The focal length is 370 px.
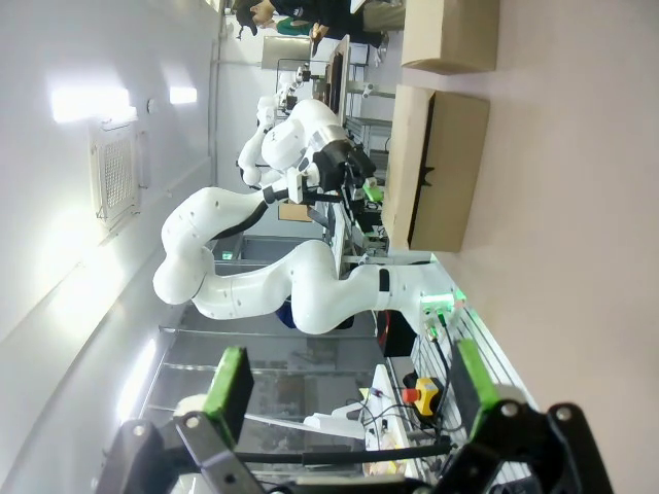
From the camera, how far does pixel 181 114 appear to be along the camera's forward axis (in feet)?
12.81

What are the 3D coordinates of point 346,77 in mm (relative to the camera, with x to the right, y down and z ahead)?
(95, -967, 1865)

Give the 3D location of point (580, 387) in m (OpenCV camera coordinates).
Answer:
(0.234, 0.124, 0.274)

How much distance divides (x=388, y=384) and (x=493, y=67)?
0.90 metres

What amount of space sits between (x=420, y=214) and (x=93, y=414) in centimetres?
287.7

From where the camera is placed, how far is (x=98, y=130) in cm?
218.2

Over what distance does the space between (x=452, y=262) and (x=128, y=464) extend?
1.874ft

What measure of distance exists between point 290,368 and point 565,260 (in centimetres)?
398.2

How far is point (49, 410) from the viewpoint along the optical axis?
1733mm

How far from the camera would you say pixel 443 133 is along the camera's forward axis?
0.47 m

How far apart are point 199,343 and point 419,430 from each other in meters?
3.64

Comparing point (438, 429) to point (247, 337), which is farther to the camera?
point (247, 337)

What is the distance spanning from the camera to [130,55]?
2484 millimetres

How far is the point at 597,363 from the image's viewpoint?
255 mm

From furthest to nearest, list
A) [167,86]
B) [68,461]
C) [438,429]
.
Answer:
[167,86] → [68,461] → [438,429]

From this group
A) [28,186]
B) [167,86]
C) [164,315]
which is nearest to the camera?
[28,186]

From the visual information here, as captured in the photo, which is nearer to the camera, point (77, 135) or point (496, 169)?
point (496, 169)

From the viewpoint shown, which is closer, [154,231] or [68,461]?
[68,461]

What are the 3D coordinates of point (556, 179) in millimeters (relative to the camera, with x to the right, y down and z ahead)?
(235, -78, 328)

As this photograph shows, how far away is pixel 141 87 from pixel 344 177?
10.044ft

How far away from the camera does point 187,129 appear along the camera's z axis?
4180 millimetres

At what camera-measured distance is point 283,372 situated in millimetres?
3983

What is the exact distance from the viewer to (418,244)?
1.803 feet
